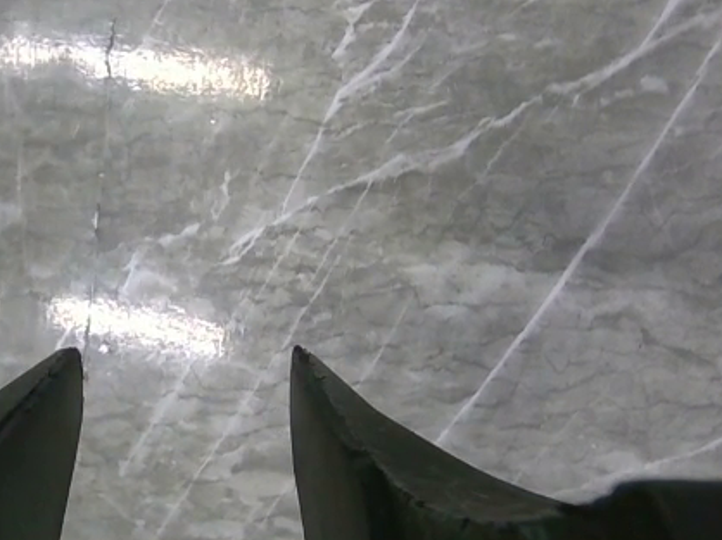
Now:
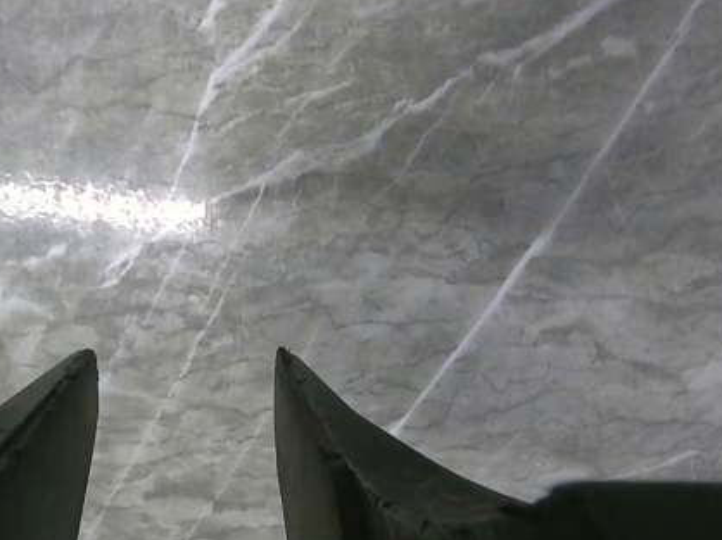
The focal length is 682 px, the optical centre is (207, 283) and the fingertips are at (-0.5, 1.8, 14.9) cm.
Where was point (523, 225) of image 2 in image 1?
[580, 222]
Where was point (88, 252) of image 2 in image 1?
[217, 232]
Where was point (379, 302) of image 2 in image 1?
[459, 285]
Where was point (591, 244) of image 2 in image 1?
[636, 240]
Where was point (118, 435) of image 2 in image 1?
[217, 406]
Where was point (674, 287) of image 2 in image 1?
[705, 280]
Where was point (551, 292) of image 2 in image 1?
[604, 281]
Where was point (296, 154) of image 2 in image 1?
[399, 156]
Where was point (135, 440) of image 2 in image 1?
[232, 411]
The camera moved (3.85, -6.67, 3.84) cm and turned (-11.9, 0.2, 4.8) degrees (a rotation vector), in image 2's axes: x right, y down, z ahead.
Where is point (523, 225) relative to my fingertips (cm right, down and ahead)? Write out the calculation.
Match in image 1: (580, 222)
Lens distortion: small
Corrected for the turn = (580, 222) rotated by (11.9, -0.2, -4.8) degrees = (581, 42)
Parallax in y = 42 − 225 = -183 px
Pixels from centre = 42 − 283 = -241 px
Depth = (focal length × move down − pixels from centre × move ahead) ÷ parallax = (682 × (-6.67) − (-241) × 3.84) ÷ (-183) = (-4548.94 − (-925.44)) ÷ (-183) = -3623.5 ÷ (-183) = 19.8 cm
Right of the camera = (x − centre x) × depth ÷ focal length = (523 − 207) × 19.8 ÷ 682 = 9.2 cm
Down from the camera = (y − centre y) × depth ÷ focal length = (225 − 283) × 19.8 ÷ 682 = -1.7 cm
From the fingertips = (right, down, depth) − fingertips = (9.2, -1.7, 19.8) − (-0.5, 1.8, 14.9) = (9.7, -3.5, 4.9) cm
Would the fingertips close on that exact spot? no
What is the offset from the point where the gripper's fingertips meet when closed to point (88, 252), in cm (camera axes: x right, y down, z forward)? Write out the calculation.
Match in image 1: (217, 232)
Lens distortion: small
Corrected for the turn = (217, 232) rotated by (11.9, -0.2, -4.8) degrees = (204, 85)
Parallax in y = 85 − 252 = -167 px
Pixels from centre = 85 − 283 = -198 px
Depth = (focal length × move down − pixels from centre × move ahead) ÷ parallax = (682 × (-6.67) − (-198) × 3.84) ÷ (-167) = (-4548.94 − (-760.32)) ÷ (-167) = -3788.62 ÷ (-167) = 22.7 cm
Right of the camera = (x − centre x) × depth ÷ focal length = (88 − 207) × 22.7 ÷ 682 = -4.0 cm
Down from the camera = (y − centre y) × depth ÷ focal length = (252 − 283) × 22.7 ÷ 682 = -1.0 cm
From the fingertips = (right, down, depth) − fingertips = (-4.0, -1.0, 22.7) − (-0.5, 1.8, 14.9) = (-3.5, -2.8, 7.8) cm
Would the fingertips close on that exact spot? no
